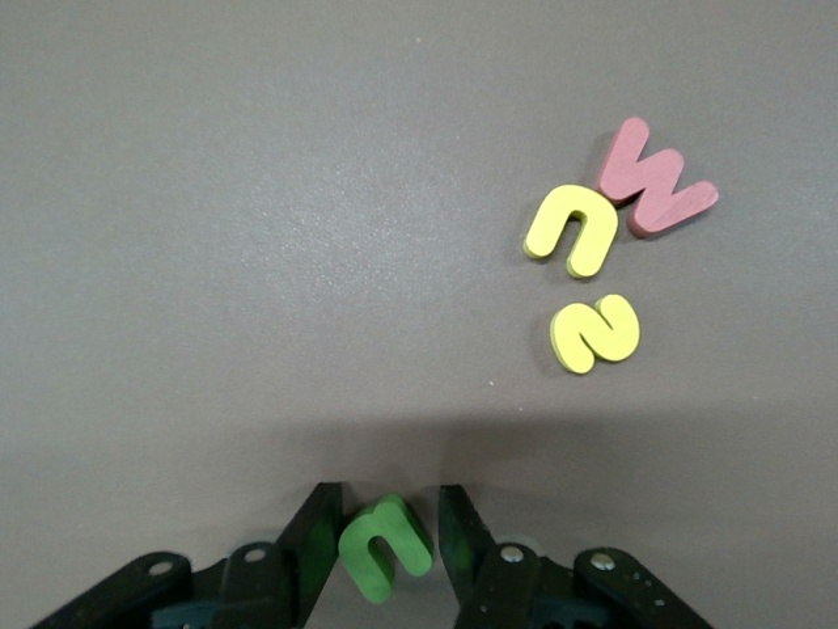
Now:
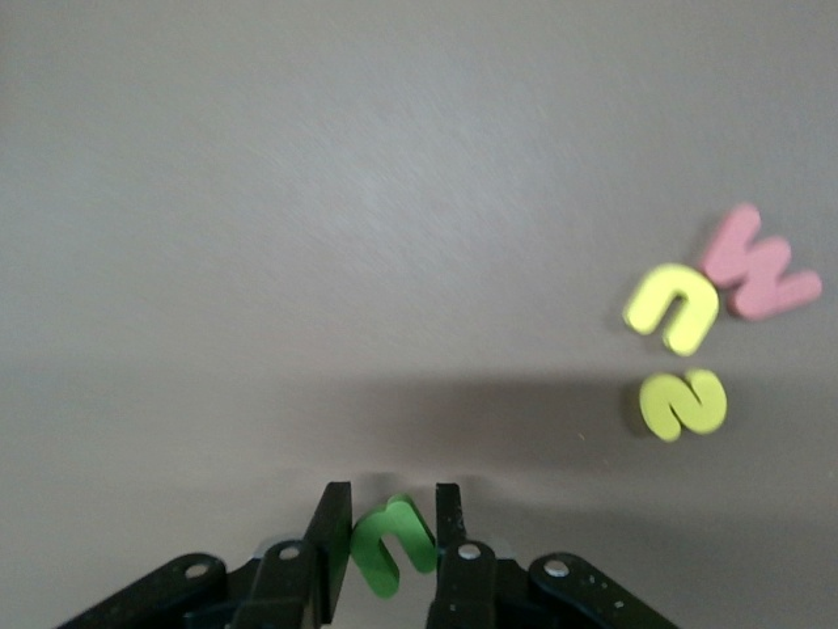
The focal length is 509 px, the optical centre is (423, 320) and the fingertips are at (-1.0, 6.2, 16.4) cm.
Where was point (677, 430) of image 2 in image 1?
[590, 361]
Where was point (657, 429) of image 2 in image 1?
[570, 362]
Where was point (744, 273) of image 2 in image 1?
[640, 187]
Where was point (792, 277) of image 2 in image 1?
[688, 187]
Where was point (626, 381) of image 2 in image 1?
[533, 317]
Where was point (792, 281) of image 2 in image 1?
[688, 190]
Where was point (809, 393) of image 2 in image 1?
[721, 309]
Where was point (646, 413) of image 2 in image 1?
[556, 347]
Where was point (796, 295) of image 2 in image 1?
[694, 204]
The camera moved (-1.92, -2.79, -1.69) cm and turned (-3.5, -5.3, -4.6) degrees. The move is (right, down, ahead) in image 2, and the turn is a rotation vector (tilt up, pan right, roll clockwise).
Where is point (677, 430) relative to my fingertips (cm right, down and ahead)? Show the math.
Same point in image 1: (590, 361)
Lens distortion: small
With the camera's turn undone = (590, 361) rotated by (3.5, 5.3, 4.6) degrees = (640, 346)
Disparity in y = 346 - 430 = -84 px
Pixels from centre = 346 - 320 = 26 px
Depth = (focal length * move down - pixels from centre * move ahead) / disparity = (509 * (-2.79) - 26 * (-1.69)) / (-84) = (-1420.11 - (-43.94)) / (-84) = -1376.17 / (-84) = 16.4 cm
Right of the camera = (x - centre x) * depth / focal length = (677 - 423) * 16.4 / 509 = 8.2 cm
Down from the camera = (y - centre y) * depth / focal length = (430 - 320) * 16.4 / 509 = 3.5 cm
Offset = (right, down, depth) - fingertips = (8.2, 3.5, 16.4) - (-1.0, 6.2, 16.4) = (9.2, -2.7, 0.0) cm
Would closing now pinch that exact spot? no
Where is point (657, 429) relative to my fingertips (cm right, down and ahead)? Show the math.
Same point in image 1: (570, 362)
Lens distortion: small
With the camera's turn undone = (570, 362) rotated by (3.5, 5.3, 4.6) degrees = (619, 346)
Disparity in y = 346 - 429 = -83 px
Pixels from centre = 346 - 320 = 26 px
Depth = (focal length * move down - pixels from centre * move ahead) / disparity = (509 * (-2.79) - 26 * (-1.69)) / (-83) = (-1420.11 - (-43.94)) / (-83) = -1376.17 / (-83) = 16.6 cm
Right of the camera = (x - centre x) * depth / focal length = (657 - 423) * 16.6 / 509 = 7.6 cm
Down from the camera = (y - centre y) * depth / focal length = (429 - 320) * 16.6 / 509 = 3.6 cm
Offset = (right, down, depth) - fingertips = (7.6, 3.6, 16.6) - (-1.0, 6.2, 16.4) = (8.6, -2.6, 0.2) cm
Would closing now pinch that exact spot? no
